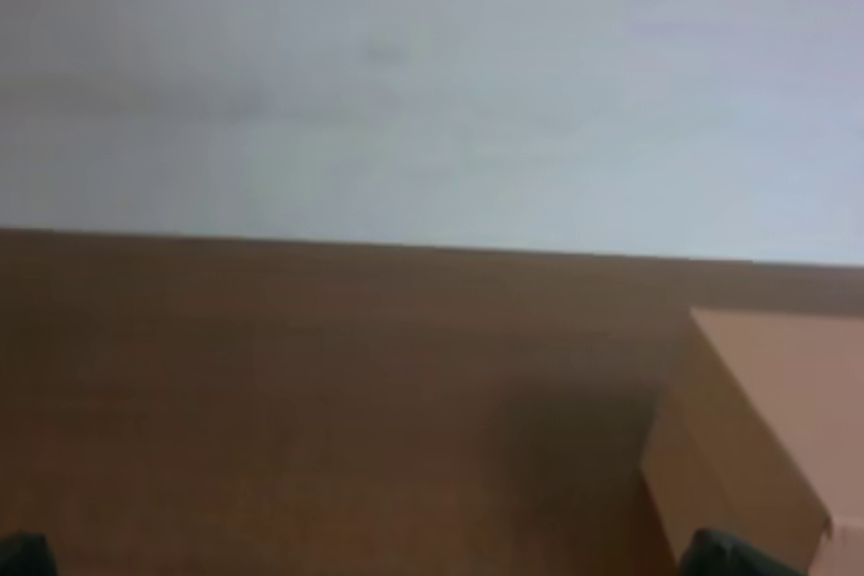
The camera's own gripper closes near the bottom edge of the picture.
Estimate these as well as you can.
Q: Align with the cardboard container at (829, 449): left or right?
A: Right.
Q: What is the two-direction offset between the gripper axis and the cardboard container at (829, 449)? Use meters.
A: Move the gripper 0.151 m right and 0.056 m down.
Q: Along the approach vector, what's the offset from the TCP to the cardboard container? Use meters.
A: It's 0.103 m.
